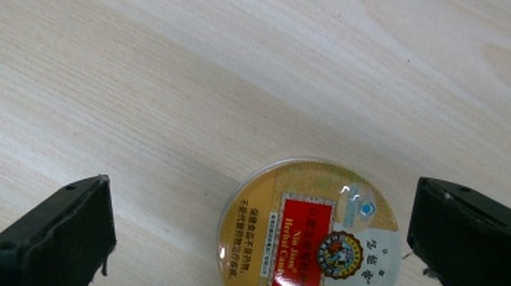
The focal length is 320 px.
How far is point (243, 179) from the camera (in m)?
0.14
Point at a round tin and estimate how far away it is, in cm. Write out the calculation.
Pixel: (307, 253)
Edge pixels: (218, 250), (398, 250)
Apparent span = 398 - 218 = 180 px
True span ≈ 6.5 cm
Depth = focal length × true span / apparent span = 320 × 6.5 / 180 = 11.6 cm
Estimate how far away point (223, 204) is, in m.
0.14
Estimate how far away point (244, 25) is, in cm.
14.3
